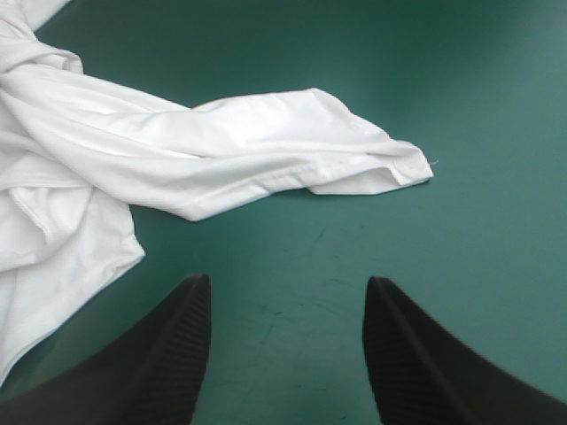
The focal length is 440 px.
Input: How far is it from the spot at (300,16) over to the spot at (343,135), in cm?
Output: ~19.0 cm
Input: Distance, the spot at (358,228) to the spot at (101,384), in cm?
Output: ~35.0 cm
Input: Depth check: which is nearer the camera, the spot at (205,396) or the spot at (343,135)?
Output: the spot at (205,396)
